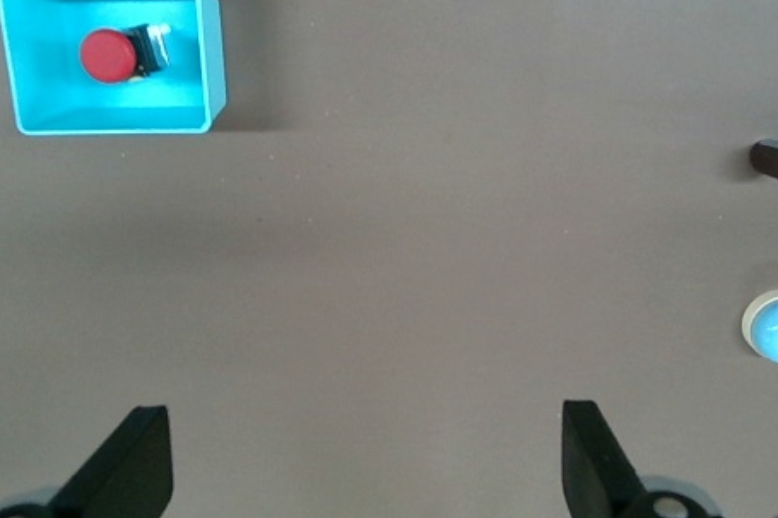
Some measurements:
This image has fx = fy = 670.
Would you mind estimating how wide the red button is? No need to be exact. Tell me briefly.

Just about 4 centimetres.

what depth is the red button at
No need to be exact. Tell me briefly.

Looks like 46 centimetres.

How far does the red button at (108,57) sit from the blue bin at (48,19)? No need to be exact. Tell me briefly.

Best guess: 9 centimetres.

